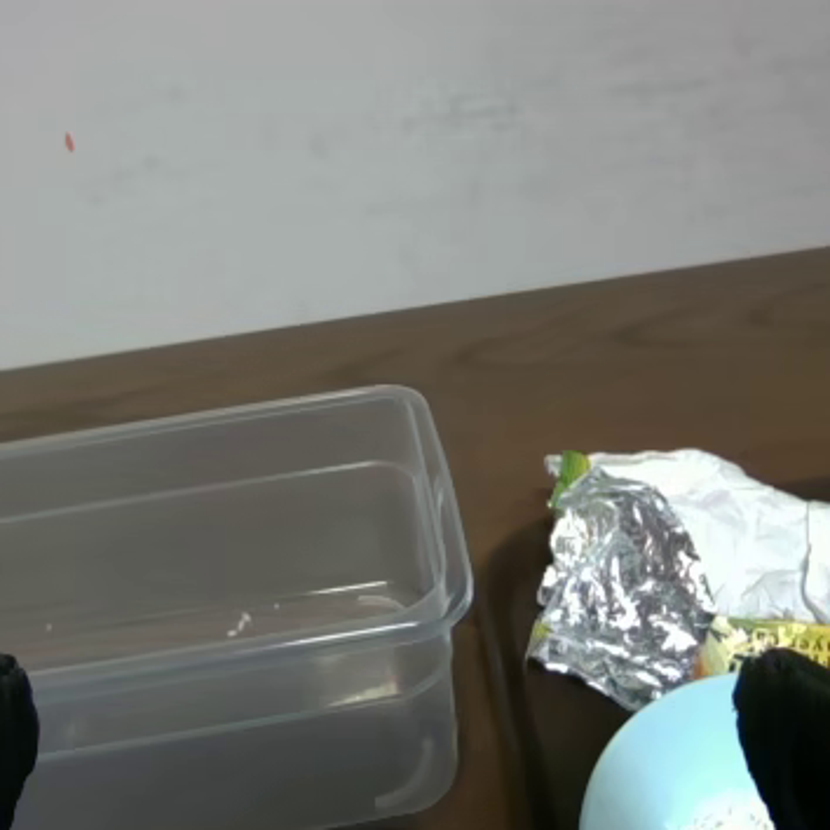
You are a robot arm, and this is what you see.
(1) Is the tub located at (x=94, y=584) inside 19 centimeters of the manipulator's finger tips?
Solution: Nope.
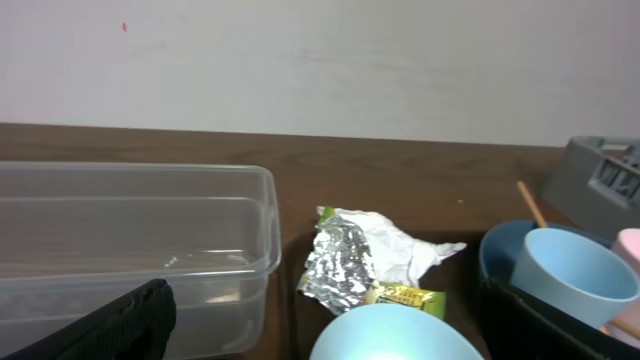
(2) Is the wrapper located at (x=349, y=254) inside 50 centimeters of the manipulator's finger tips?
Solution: Yep.
